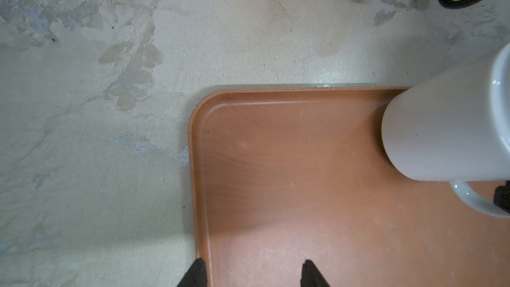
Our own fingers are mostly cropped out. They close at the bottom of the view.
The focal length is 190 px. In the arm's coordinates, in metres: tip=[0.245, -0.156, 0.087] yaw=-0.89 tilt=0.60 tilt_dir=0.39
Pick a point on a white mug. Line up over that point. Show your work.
White mug: at (461, 126)
Going straight down, the gripper lands at: (242, 235)
Error right in the image ≈ 0.130 m
Error up in the image ≈ 0.075 m
Image right, in the arm's axes = (cos(yaw), sin(yaw)) = (cos(-0.89), sin(-0.89)) = (0.629, -0.777)
Image up, in the arm's axes = (-sin(yaw), cos(yaw)) = (0.777, 0.629)
Move = error right × image right + error up × image up = 0.130 × (0.629, -0.777) + 0.075 × (0.777, 0.629) = (0.140, -0.054) m
Goal = tip + move = (0.245, -0.156) + (0.140, -0.054) = (0.385, -0.210) m
Distance to move = √(0.140² + (-0.054)²) = 0.150 m
Already lined up (within 0.02 m)? 0.150 ≥ 0.02, so no
